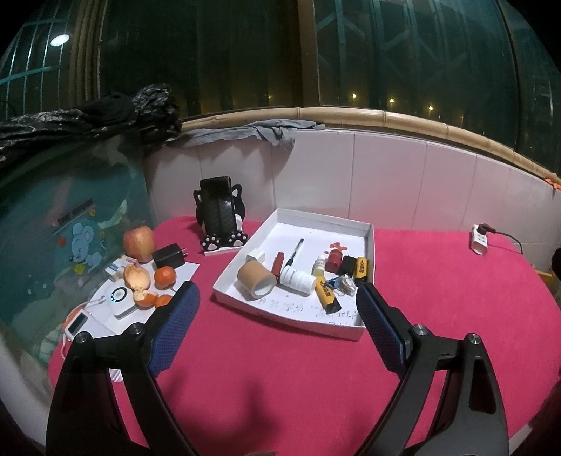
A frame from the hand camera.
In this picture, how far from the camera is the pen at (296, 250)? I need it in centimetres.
roughly 48 cm
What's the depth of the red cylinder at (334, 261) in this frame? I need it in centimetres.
roughly 41 cm
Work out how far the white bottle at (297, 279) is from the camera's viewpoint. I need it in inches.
roughly 14 in
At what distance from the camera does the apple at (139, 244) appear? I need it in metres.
roughly 0.41 m
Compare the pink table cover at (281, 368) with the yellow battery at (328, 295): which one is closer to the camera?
the pink table cover
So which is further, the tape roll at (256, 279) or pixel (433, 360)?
the tape roll at (256, 279)
